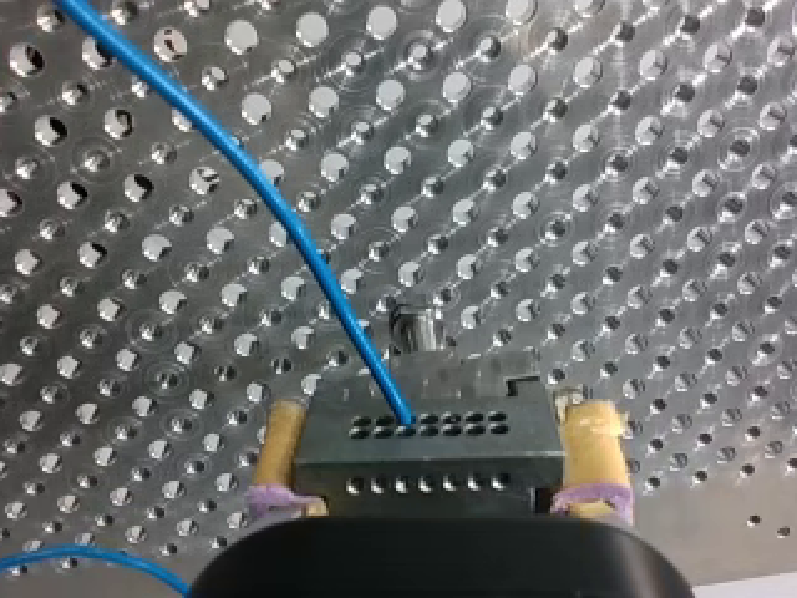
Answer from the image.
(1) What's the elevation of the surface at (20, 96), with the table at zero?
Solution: roughly 0.0 inches
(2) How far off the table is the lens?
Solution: roughly 9.0 inches
